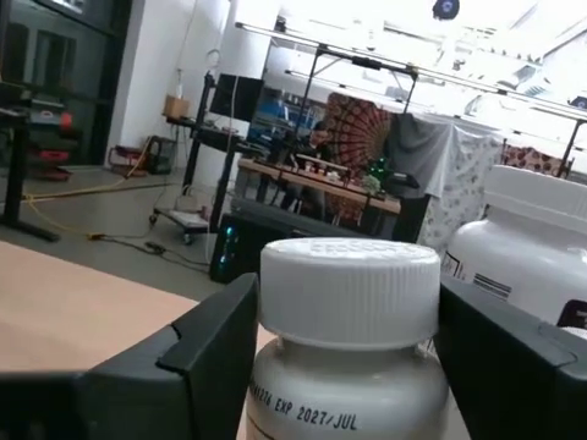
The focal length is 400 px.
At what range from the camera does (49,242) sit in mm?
2482

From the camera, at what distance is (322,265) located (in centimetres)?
8.1

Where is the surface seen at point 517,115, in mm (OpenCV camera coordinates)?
(2570, -1196, 4393)

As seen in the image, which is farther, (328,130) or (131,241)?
(328,130)

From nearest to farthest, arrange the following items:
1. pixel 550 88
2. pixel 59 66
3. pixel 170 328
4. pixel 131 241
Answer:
pixel 170 328 < pixel 131 241 < pixel 59 66 < pixel 550 88

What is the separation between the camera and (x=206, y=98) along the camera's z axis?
315.9 centimetres

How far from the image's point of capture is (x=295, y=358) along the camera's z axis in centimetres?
8.7

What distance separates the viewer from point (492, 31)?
14.114ft

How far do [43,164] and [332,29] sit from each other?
3.33 m

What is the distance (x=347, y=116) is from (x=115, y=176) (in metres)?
2.57

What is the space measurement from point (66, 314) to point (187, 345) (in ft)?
0.55

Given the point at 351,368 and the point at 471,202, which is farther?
the point at 471,202

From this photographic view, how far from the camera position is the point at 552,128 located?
4311 millimetres

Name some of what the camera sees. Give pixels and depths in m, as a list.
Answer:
- white bottle (349,336): 0.080 m

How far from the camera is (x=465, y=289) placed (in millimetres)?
92

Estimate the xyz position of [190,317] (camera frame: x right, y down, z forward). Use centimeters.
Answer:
(-2.0, 1.9, 7.9)

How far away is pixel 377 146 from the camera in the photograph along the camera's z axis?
3.96m

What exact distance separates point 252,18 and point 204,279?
134.35 inches
